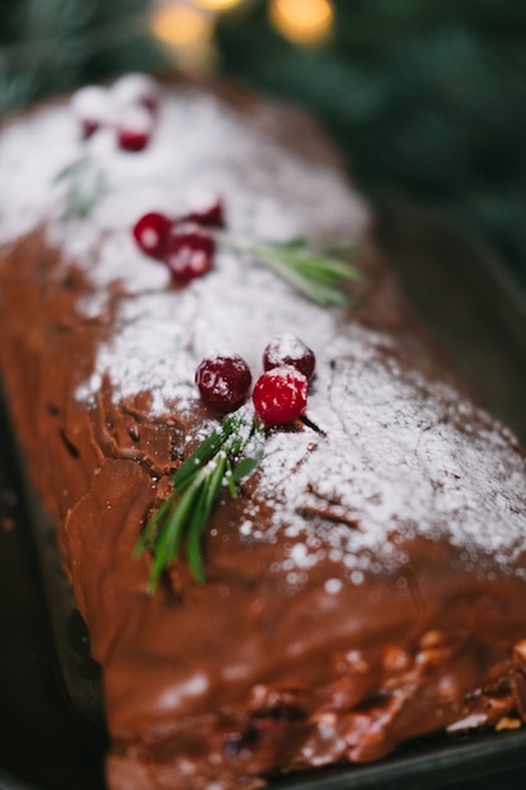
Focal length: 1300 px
- the cluster of cranberry at [268, 386] depth (from camera) (metres): 0.324
- viewer distance to the red cranberry at [223, 381] (metres): 0.329
- lens-to-point at [503, 603] distance (metres): 0.302
- less depth (the point at [363, 443] vs the point at [27, 323]): point at [363, 443]
- the rosemary sprig at [199, 495] range from camera (metres): 0.312
- the point at [274, 620] camera distance (metres): 0.295
- Distance (the rosemary sprig at [199, 495], the red cranberry at [223, 381]) (metres): 0.033
